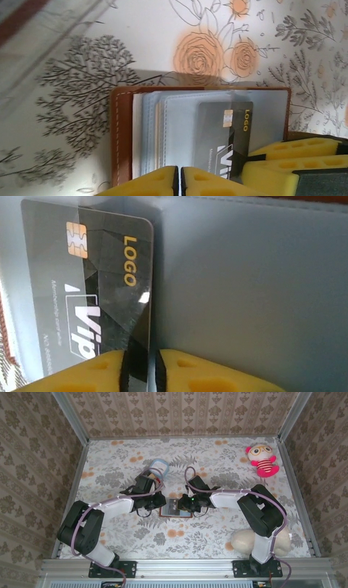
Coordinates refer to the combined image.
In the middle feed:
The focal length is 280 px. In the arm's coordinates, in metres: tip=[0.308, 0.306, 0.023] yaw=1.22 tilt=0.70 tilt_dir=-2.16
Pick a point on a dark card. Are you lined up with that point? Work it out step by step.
Dark card: pixel (87, 291)
Where the gripper would land if lowered straight down: (143, 362)
Error right in the picture: about -0.019 m
Error up in the picture: about 0.022 m
Picture right, in the arm's axes = (cos(yaw), sin(yaw)) = (cos(1.22), sin(1.22)) = (0.344, 0.939)
Picture up, in the arm's axes = (-sin(yaw), cos(yaw)) = (-0.939, 0.344)
Move = error right * picture right + error up * picture up = -0.019 * (0.344, 0.939) + 0.022 * (-0.939, 0.344) = (-0.027, -0.010) m
New position = tip + move = (0.308, 0.306) + (-0.027, -0.010) = (0.281, 0.296) m
Distance to move = sqrt((-0.027)^2 + (-0.010)^2) = 0.029 m
Lined up (within 0.02 m)? 0.029 >= 0.02, so no
